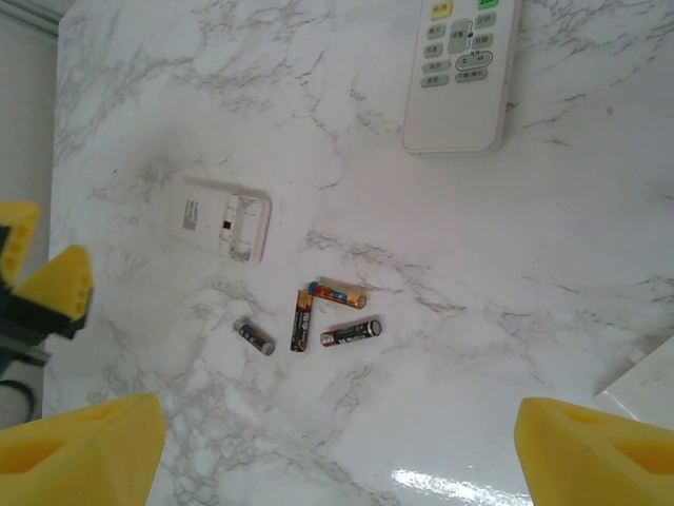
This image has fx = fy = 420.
A puck slides from the remote control horizontally toward the right border of the image. Will it go over the image's central vertical line?
no
To put the remote control dead centre, is aiming the camera a bit more to the left the correct fix?
no
